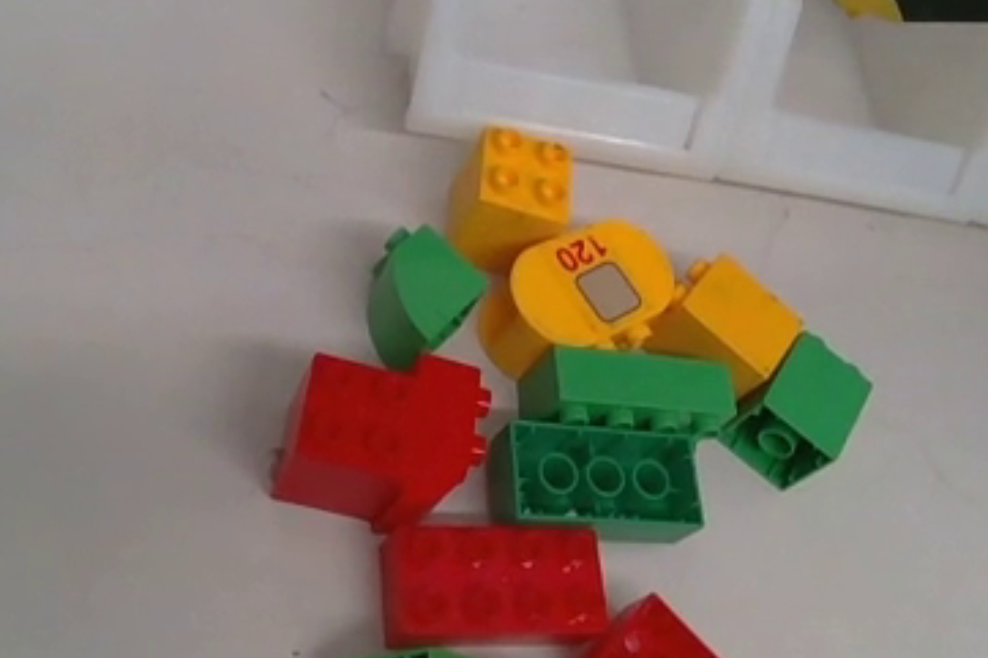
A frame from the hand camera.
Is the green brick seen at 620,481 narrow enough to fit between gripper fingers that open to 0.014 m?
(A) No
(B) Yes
A
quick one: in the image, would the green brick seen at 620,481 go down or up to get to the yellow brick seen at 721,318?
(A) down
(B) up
B
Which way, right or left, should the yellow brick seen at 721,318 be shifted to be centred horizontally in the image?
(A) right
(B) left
B
